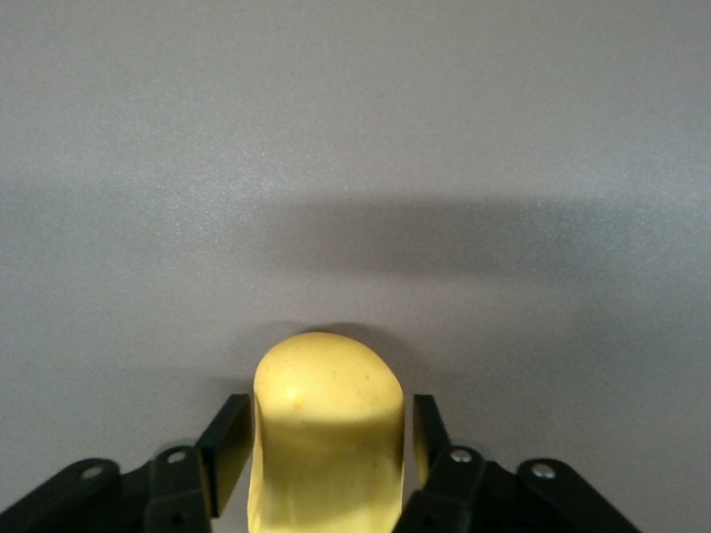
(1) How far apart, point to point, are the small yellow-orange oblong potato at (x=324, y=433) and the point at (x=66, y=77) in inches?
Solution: ~6.2 inches.
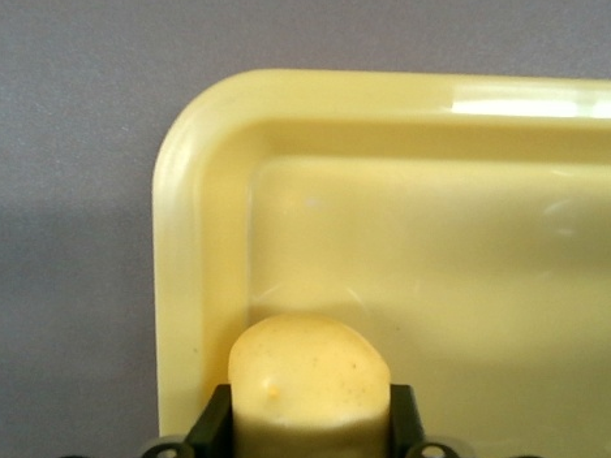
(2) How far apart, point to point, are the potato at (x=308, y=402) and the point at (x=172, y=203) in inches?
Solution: ~3.1 inches.
